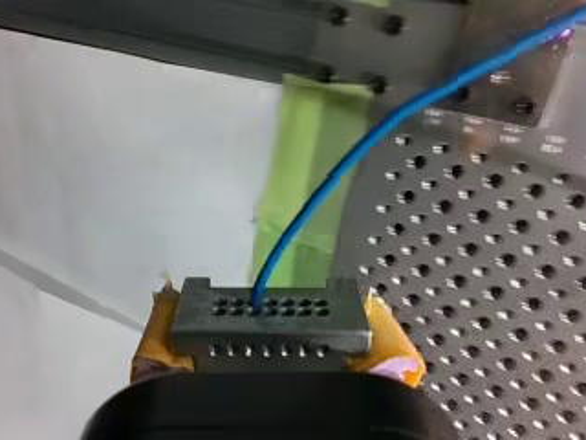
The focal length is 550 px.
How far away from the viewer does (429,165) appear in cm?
30.4

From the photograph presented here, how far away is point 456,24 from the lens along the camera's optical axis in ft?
0.917

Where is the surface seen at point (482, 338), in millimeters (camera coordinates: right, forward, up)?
(108, 322, -68)

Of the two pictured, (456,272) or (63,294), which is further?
(63,294)

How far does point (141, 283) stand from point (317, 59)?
20.6 cm

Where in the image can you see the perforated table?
(513,275)

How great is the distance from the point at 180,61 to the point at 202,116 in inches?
1.45

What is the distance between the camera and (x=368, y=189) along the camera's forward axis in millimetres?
320

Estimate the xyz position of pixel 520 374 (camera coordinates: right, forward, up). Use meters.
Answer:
(0.129, 0.320, -0.088)

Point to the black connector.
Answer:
[270,318]

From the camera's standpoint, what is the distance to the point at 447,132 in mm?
296

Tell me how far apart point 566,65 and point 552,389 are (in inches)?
6.90

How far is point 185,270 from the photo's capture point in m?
0.382

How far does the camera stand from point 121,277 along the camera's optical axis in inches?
16.08

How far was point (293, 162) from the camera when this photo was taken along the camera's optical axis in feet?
1.085

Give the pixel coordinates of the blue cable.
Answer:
[314,198]

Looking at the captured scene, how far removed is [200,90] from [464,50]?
0.500 feet

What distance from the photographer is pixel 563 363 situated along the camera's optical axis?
0.311 m

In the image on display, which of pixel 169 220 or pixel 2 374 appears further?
pixel 2 374
